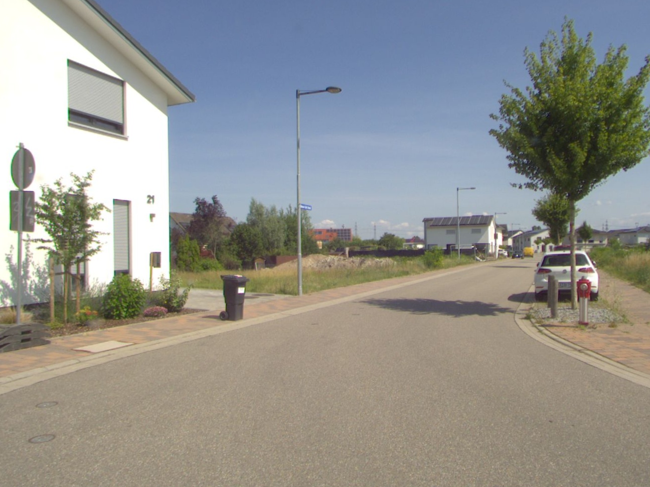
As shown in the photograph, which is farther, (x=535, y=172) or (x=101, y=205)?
(x=535, y=172)

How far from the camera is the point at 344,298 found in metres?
15.4

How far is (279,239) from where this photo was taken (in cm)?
7118

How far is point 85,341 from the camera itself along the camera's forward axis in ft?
26.6

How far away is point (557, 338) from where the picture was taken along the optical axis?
29.0ft

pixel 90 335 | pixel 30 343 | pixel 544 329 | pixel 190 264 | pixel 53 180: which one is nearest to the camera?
pixel 30 343

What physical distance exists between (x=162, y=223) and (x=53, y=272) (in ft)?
11.7

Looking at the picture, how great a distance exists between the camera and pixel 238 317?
10.6 meters

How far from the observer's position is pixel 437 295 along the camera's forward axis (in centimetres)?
1671

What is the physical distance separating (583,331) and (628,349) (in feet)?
5.23

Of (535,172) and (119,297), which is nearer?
(119,297)

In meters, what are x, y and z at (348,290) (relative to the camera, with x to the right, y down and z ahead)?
(0.90, 1.71, 18.35)

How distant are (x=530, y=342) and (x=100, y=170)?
10.6 metres

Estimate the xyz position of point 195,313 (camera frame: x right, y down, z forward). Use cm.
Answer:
(-301, 157, 1150)

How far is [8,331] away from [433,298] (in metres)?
11.9

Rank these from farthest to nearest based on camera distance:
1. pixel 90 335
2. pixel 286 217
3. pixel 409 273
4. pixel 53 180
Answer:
pixel 286 217, pixel 409 273, pixel 53 180, pixel 90 335

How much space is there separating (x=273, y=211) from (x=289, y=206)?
21.5ft

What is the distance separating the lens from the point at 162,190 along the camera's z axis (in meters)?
14.3

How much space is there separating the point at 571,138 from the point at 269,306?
27.5 feet

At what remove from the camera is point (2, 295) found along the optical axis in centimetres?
1020

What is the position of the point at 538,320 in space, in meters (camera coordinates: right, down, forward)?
(4.74, 1.64, 10.68)

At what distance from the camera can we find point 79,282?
399 inches

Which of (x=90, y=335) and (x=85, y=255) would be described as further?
(x=85, y=255)
